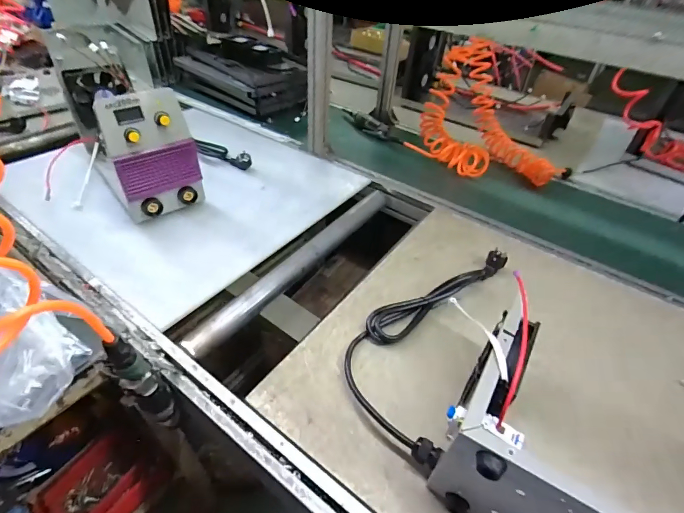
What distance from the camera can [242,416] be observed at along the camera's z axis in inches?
19.41

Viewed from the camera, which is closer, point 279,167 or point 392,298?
point 392,298

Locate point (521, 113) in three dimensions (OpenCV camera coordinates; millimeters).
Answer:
(646, -515, 1343)

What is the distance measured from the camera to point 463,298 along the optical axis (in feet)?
2.194

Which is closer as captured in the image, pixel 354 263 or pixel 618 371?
pixel 618 371

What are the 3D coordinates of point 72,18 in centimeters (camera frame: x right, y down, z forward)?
(-102.2, -90.0, 141.5)

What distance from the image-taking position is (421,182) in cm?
110.5

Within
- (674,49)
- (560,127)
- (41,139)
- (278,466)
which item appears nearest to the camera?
(278,466)

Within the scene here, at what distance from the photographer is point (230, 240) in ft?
2.449

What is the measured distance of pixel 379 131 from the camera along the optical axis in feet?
3.788

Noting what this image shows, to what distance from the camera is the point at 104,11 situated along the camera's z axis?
4.702 ft

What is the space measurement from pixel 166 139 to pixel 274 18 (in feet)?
5.117

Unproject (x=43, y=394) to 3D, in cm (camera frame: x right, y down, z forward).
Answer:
(-37.3, 17.2, 46.7)

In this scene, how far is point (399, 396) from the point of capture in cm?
52.4

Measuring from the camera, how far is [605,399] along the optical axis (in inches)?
21.62

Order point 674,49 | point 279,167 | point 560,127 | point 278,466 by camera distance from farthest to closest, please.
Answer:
point 560,127 > point 279,167 > point 674,49 > point 278,466

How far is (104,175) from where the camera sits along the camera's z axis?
88.3cm

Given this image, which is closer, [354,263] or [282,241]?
[282,241]

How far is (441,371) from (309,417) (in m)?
0.208

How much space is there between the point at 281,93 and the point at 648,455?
48.40 inches

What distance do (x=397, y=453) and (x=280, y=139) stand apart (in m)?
0.908

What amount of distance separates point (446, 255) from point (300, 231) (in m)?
0.302

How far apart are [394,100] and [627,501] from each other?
1296 millimetres
